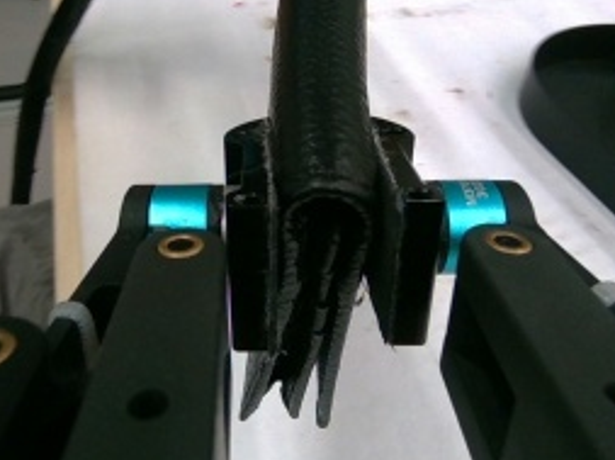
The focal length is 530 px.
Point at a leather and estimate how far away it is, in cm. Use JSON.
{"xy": [324, 149], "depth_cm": 9.4}
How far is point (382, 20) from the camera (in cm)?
44.6
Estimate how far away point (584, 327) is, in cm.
5.8
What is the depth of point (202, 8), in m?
0.461
